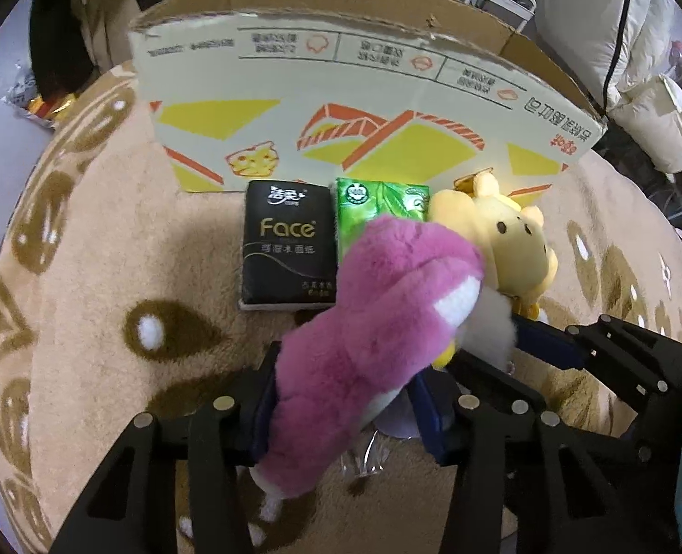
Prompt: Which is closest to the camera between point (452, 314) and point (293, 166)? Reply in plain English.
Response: Point (452, 314) is in front.

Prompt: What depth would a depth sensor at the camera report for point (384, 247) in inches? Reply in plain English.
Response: Its depth is about 3.4 inches.

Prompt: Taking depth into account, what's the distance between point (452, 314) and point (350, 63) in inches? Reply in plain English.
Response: Straight line: 3.7 inches.

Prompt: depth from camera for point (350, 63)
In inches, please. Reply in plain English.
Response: Close to 3.3 inches.

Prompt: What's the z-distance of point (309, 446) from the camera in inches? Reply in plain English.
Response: 3.0 inches.

